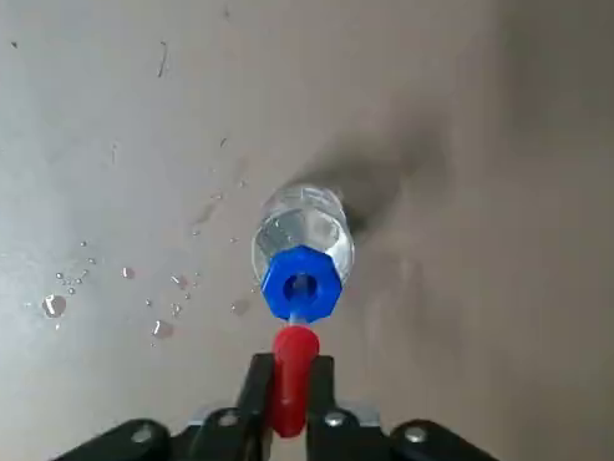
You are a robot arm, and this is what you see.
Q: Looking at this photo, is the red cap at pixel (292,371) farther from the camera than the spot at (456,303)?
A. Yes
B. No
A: B. No
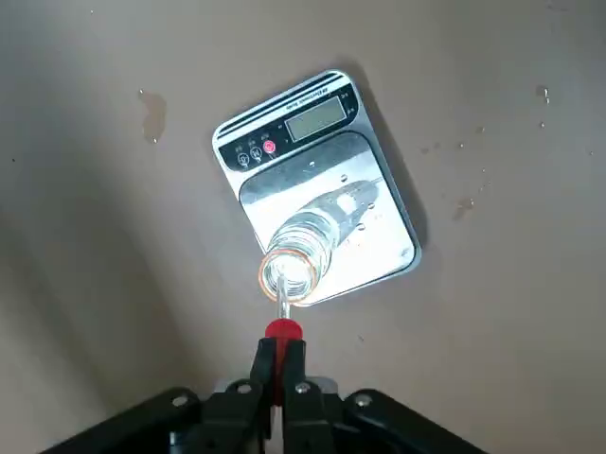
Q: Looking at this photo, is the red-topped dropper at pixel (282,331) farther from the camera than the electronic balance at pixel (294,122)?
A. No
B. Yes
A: A. No
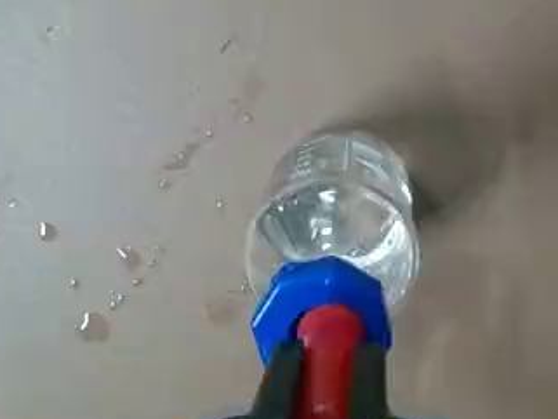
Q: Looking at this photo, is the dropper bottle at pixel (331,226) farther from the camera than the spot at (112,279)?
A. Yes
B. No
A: B. No
